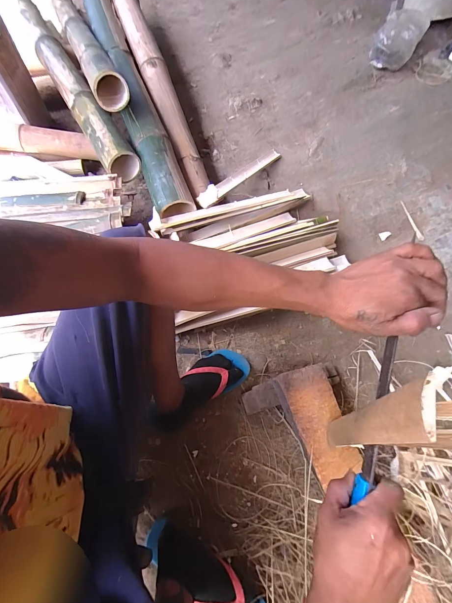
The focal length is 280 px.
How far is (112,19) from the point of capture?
1134 millimetres

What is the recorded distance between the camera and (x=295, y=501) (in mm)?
613

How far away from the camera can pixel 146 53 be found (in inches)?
42.87

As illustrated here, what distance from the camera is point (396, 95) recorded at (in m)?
1.320

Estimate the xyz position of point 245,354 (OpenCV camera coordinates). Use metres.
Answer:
(0.049, 0.142, 0.748)

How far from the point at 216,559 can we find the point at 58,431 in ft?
1.640

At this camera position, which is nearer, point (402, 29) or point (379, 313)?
point (379, 313)

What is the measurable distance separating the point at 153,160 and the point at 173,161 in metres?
0.060

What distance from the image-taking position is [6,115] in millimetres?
923

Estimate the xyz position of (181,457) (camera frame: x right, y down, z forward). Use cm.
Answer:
(-10.6, 36.5, 64.5)

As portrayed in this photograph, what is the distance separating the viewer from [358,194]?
3.298 ft

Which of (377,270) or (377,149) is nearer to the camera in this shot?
(377,270)

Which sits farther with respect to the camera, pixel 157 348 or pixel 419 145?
pixel 419 145

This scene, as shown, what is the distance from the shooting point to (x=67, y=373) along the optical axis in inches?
15.80

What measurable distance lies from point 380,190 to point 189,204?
685 mm

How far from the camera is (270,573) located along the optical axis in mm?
573

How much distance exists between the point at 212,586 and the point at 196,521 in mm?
110

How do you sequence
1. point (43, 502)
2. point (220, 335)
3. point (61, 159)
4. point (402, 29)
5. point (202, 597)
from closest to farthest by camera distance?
point (43, 502) < point (202, 597) < point (220, 335) < point (61, 159) < point (402, 29)

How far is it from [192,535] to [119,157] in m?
0.957

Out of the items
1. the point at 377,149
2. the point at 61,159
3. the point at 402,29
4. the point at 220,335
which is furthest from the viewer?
the point at 402,29

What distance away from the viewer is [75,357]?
1.304ft

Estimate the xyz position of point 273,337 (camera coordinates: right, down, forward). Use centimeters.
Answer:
(12.5, 9.9, 77.5)

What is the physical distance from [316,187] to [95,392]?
958 mm
